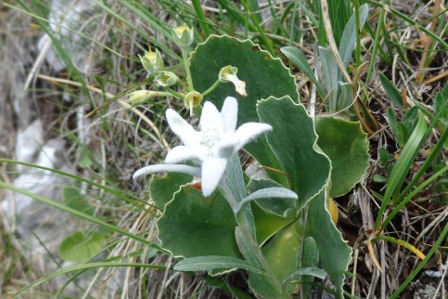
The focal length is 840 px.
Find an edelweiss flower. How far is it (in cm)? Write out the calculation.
Pixel: (207, 144)
Opposite edges: (134, 177), (262, 123)
Size in the image = sqrt((262 - 134)**2 + (177 - 123)**2) = 139 px
True size ~ 4.8 cm
Distance from the camera = focal length * true size / size in the image = 840 * 4.8 / 139 = 29.0 cm
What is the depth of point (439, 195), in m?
0.348
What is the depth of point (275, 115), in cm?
32.6
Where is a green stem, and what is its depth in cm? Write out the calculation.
Pixel: (249, 236)
Opposite edges: (221, 181), (278, 292)
Size in the image = sqrt((278 - 221)**2 + (292 - 181)**2) = 125 px
True size ~ 4.8 cm
Distance from the camera = focal length * true size / size in the image = 840 * 4.8 / 125 = 32.3 cm
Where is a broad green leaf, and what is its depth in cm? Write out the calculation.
Pixel: (295, 147)
Opposite edges: (274, 97), (315, 195)
Size in the image = sqrt((315 - 274)**2 + (195 - 97)**2) = 106 px
True size ~ 4.1 cm
Distance from the camera = focal length * true size / size in the image = 840 * 4.1 / 106 = 32.5 cm
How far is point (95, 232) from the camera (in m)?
0.494
